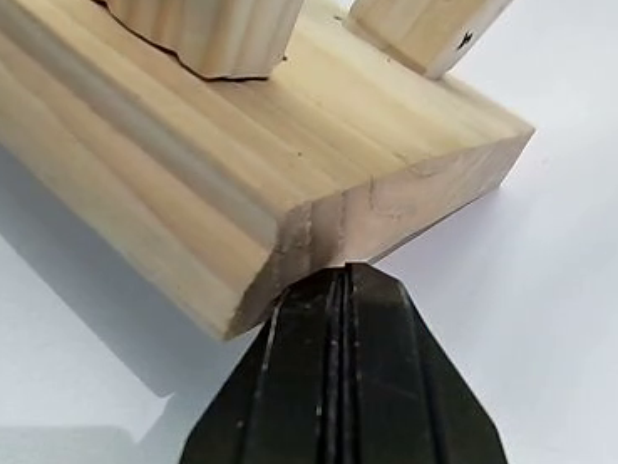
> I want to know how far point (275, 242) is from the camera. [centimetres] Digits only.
7.8
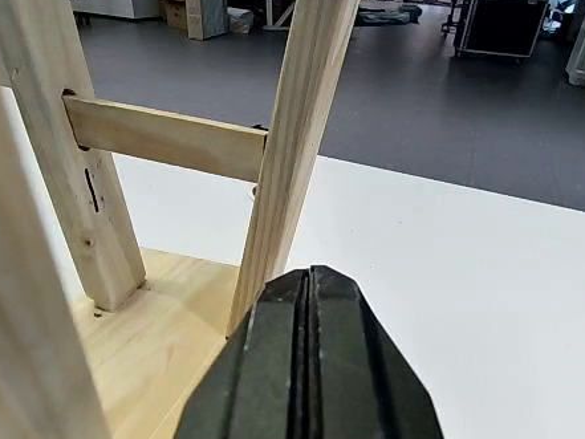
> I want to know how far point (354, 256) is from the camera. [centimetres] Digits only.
36.2
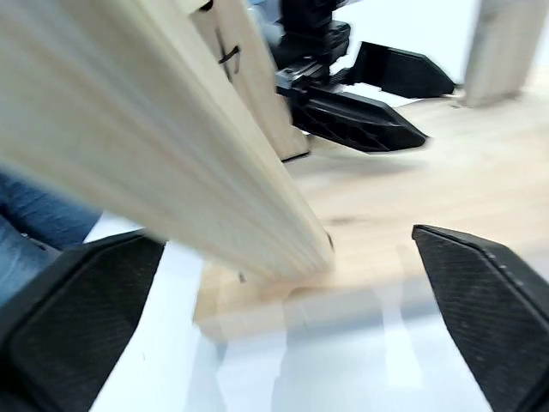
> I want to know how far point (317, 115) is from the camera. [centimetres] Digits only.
17.4
